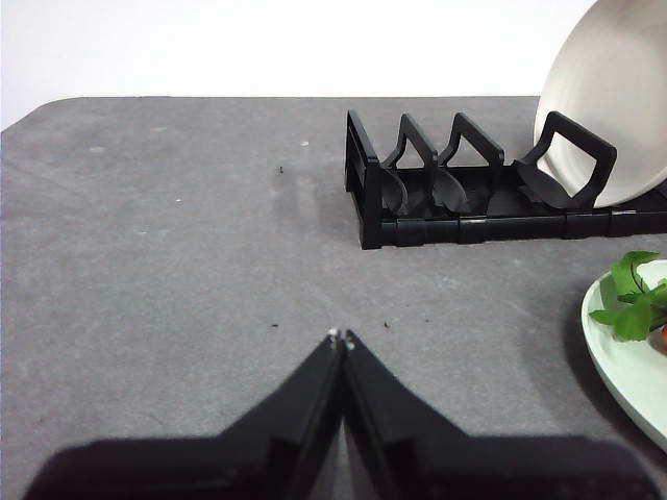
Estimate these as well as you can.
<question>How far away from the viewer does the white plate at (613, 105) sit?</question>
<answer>43.1 cm</answer>
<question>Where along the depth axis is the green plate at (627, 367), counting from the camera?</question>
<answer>28.4 cm</answer>
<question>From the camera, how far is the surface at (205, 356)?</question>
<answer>28.4 cm</answer>
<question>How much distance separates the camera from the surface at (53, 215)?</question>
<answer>41.6 cm</answer>
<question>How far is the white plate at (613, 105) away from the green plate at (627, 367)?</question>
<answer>26.0 cm</answer>
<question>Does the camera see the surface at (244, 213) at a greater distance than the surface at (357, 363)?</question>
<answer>yes</answer>
